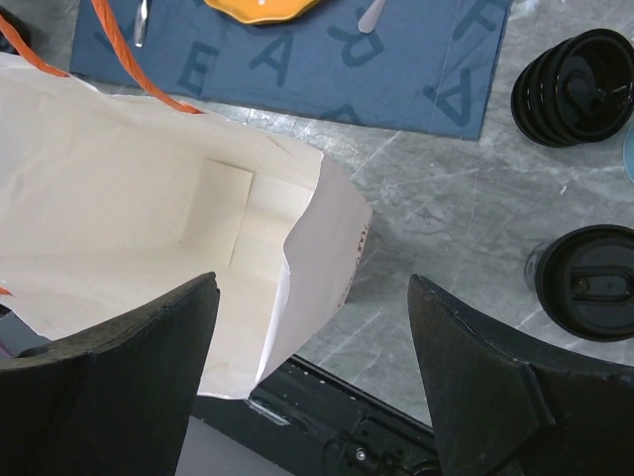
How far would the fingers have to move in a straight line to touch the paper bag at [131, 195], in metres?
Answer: About 0.261 m from the paper bag at [131, 195].
